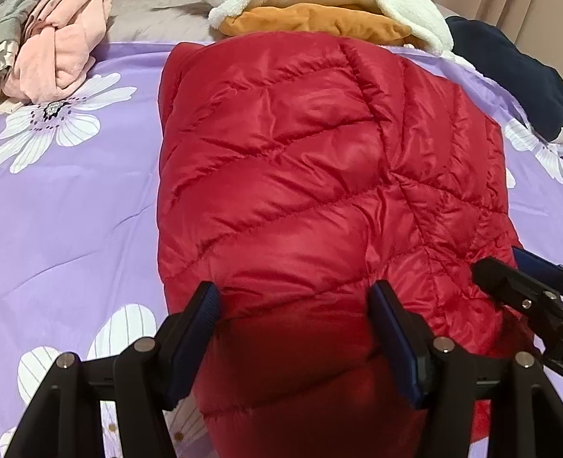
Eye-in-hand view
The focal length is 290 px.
Compare the point at (90, 229) with the point at (447, 314): which one is closer to the camera?

point at (447, 314)

What's the camera's distance to the point at (448, 193) in meters? Digits only.

0.131

dist the point at (472, 189) to the point at (494, 333) in meters? Digits only.

0.078

Is the point at (472, 189) or the point at (494, 333) the nearer one?

point at (494, 333)

How much is the distance from the point at (460, 228) to the point at (448, 193) in meters? Digits only.

0.019

Estimate the real-world distance between the point at (265, 324) and the point at (90, 229). (Unit: meters) Digits only.

0.200

